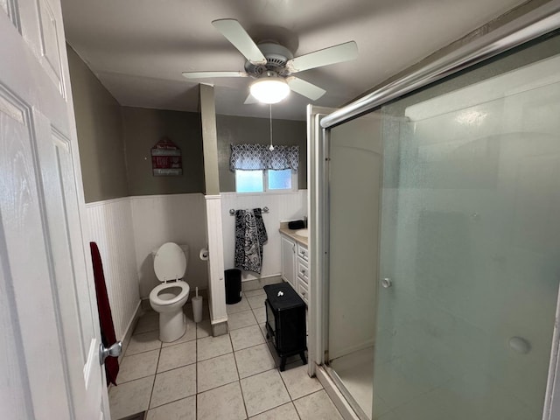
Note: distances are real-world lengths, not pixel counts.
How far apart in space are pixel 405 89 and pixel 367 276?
1.16m

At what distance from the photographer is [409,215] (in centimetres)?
116

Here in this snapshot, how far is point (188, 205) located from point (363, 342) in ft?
7.58

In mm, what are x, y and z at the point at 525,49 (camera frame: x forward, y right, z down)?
(731, 790, -517)

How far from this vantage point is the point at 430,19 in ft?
4.37

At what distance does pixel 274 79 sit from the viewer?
146 cm

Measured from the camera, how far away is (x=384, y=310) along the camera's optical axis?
1.29 metres

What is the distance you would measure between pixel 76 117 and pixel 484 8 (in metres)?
2.51

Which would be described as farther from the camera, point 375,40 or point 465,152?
point 375,40

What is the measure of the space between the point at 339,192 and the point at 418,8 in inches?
43.2

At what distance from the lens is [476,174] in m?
0.94

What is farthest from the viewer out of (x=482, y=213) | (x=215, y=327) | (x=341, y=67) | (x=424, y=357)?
(x=215, y=327)

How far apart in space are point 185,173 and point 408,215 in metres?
2.45

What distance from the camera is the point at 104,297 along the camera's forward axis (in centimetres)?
131

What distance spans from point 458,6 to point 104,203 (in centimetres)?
269

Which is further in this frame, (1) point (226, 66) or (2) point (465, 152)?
(1) point (226, 66)

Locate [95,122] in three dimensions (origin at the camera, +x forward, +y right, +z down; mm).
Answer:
(1792, -1452, -693)

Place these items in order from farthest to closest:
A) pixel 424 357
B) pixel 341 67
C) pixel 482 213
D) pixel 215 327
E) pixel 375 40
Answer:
pixel 215 327, pixel 341 67, pixel 375 40, pixel 424 357, pixel 482 213

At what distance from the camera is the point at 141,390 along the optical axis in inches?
65.0

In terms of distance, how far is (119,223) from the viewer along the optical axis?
2146 mm

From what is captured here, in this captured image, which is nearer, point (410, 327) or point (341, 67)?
point (410, 327)

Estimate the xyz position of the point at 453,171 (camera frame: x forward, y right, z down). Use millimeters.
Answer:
(998, 762, -171)

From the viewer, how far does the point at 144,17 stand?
4.04ft
